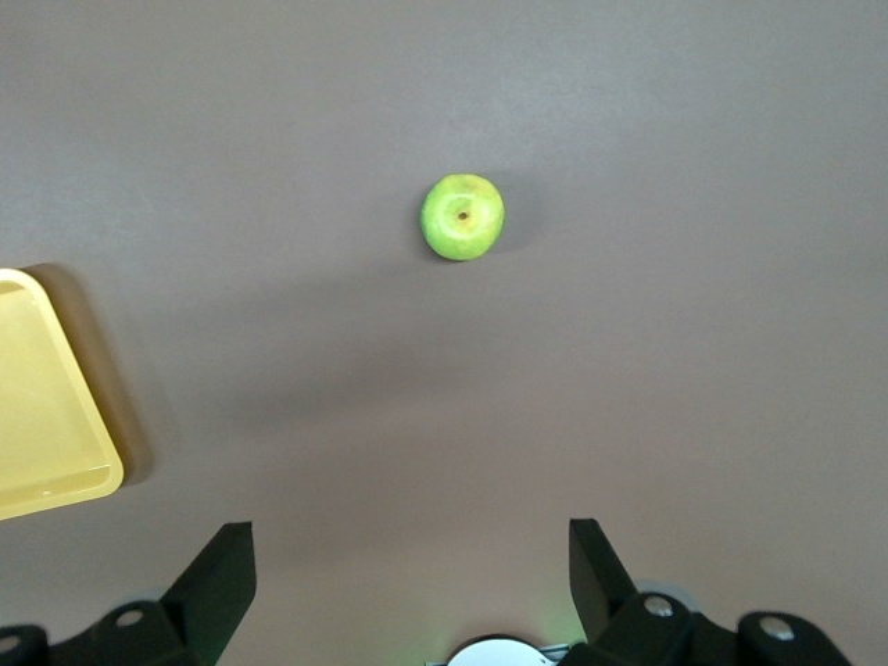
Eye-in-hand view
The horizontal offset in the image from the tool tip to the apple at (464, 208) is 28mm to the right.
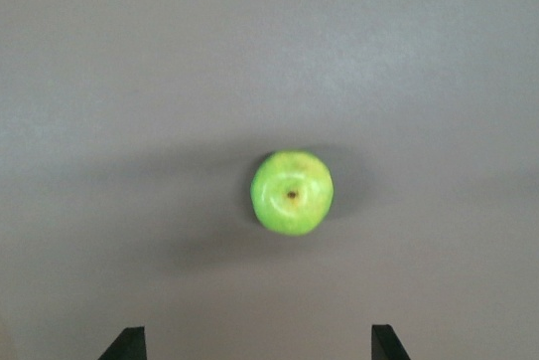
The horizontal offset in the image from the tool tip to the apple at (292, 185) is 19mm to the right.
